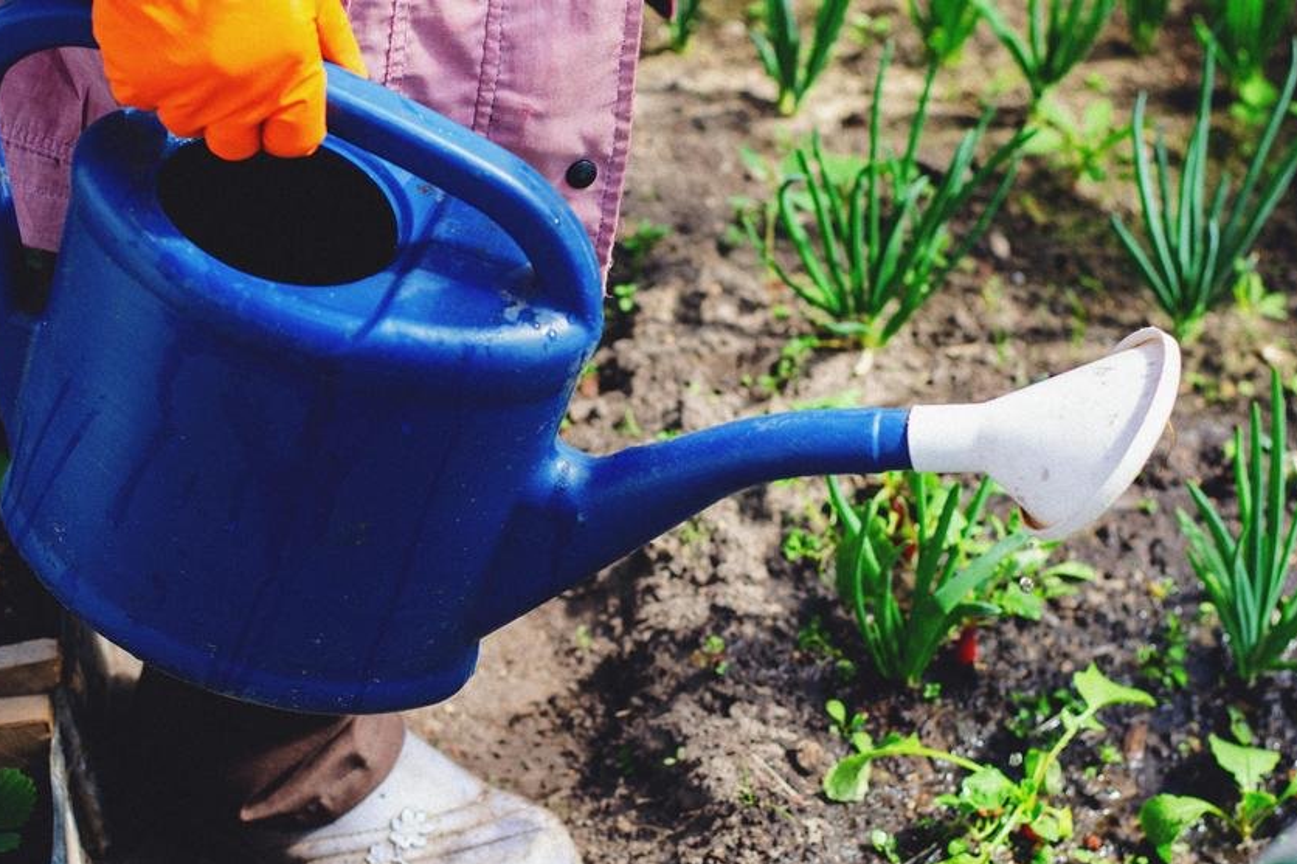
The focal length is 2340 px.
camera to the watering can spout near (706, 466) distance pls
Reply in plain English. I'd say 113 cm.
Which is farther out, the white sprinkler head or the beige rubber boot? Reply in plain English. The more distant is the beige rubber boot.
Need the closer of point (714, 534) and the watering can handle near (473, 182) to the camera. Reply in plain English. The watering can handle near (473, 182) is closer to the camera.
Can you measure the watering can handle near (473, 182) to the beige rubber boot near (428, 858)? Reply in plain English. It's about 53 cm.
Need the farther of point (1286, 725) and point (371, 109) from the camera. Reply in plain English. Point (1286, 725) is further.
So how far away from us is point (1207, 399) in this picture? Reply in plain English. Close to 173 cm.
